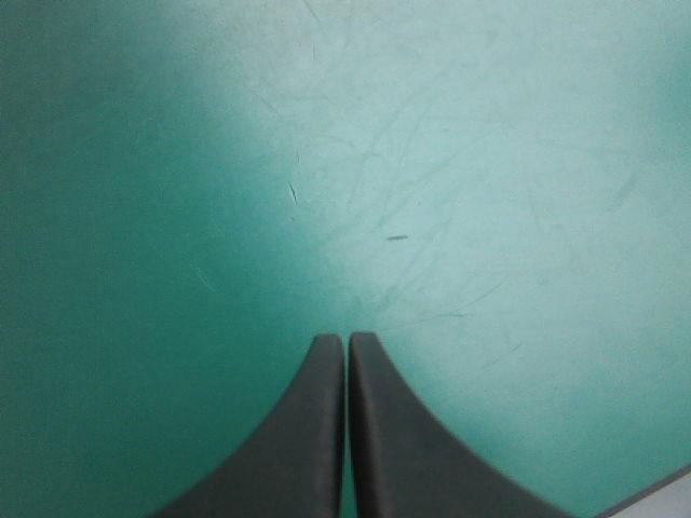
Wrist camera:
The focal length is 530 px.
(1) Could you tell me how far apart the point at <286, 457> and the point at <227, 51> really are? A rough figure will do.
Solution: ~21 cm
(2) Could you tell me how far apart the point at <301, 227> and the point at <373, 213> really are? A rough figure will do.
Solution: ~3 cm
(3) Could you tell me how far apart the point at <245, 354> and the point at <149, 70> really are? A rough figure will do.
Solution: ~14 cm
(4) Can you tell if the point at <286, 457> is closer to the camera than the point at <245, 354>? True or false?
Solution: True
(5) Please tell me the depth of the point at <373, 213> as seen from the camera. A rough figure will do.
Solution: ~23 cm
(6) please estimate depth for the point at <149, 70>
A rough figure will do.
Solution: ~25 cm
